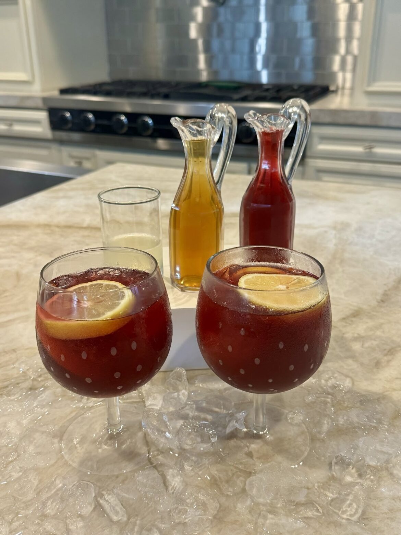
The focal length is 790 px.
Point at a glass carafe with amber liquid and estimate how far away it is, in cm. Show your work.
Pixel: (199, 195)
Opposite edges: (185, 288), (215, 105)
Span in pixels = sqrt((215 - 185)**2 + (288 - 105)**2) = 185 px
True span ~ 17.6 cm
Depth = focal length * true span / span in pixels = 790 * 17.6 / 185 = 75.2 cm
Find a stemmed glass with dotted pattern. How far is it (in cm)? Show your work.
Pixel: (103, 346)
Opposite edges: (101, 247), (106, 473)
Span in pixels = sqrt((106 - 101)**2 + (473 - 247)**2) = 226 px
True span ~ 16.9 cm
Depth = focal length * true span / span in pixels = 790 * 16.9 / 226 = 59.1 cm
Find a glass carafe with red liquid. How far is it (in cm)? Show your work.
Pixel: (272, 177)
Opposite edges: (262, 244), (288, 100)
Span in pixels = sqrt((288 - 262)**2 + (244 - 100)**2) = 146 px
True span ~ 14.0 cm
Depth = focal length * true span / span in pixels = 790 * 14.0 / 146 = 75.8 cm
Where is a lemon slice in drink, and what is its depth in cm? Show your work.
Pixel: (88, 310)
Opposite edges: (44, 323), (133, 297)
Span in pixels = sqrt((133 - 44)**2 + (323 - 297)**2) = 93 px
True span ~ 6.7 cm
Depth = focal length * true span / span in pixels = 790 * 6.7 / 93 = 56.9 cm
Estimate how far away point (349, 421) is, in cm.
63.9
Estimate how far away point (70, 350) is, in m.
0.569
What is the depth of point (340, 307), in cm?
80.8
